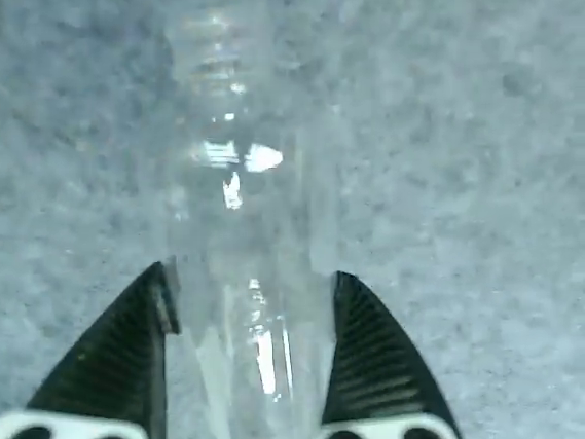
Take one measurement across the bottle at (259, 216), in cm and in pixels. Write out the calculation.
True size ≈ 4.7 cm
Endpoints: (168, 224), (330, 211)
Apparent size = √((330 - 168)² + (224 - 211)²) = 163 px
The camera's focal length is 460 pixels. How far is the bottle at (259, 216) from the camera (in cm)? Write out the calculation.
Distance = focal length · true size / apparent size = 460 · 4.7 / 163 = 13.3 cm
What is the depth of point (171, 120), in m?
0.12
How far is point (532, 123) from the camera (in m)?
0.12
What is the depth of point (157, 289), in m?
0.11
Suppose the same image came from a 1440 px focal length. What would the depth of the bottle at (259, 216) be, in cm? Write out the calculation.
Distance = focal length · true size / apparent size = 1440 · 4.7 / 163 = 41.5 cm
